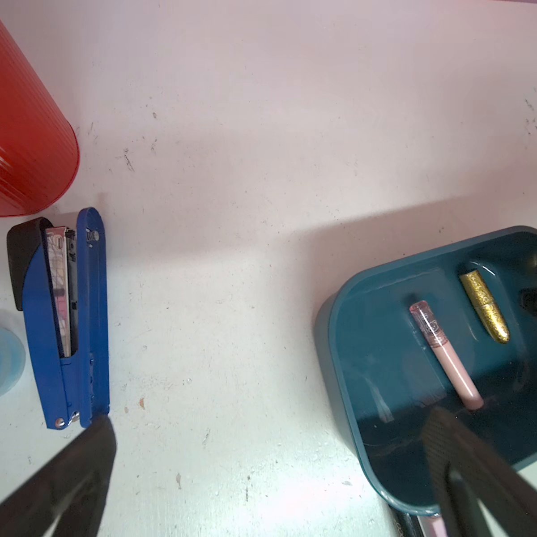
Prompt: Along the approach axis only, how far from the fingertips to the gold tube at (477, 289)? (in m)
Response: That'd be 0.193 metres.

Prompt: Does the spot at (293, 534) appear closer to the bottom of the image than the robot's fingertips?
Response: Yes.

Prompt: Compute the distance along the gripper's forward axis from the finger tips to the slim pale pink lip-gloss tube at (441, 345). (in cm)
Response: That'd be 15.9 centimetres.

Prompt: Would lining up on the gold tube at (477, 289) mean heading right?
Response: yes

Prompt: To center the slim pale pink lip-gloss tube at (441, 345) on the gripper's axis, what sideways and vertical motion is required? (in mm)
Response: Go 174 millimetres right and 105 millimetres down.

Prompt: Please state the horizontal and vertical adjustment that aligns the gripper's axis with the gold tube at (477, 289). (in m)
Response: Move 0.217 metres right and 0.068 metres down.

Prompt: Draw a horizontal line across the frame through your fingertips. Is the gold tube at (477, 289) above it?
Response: Yes.

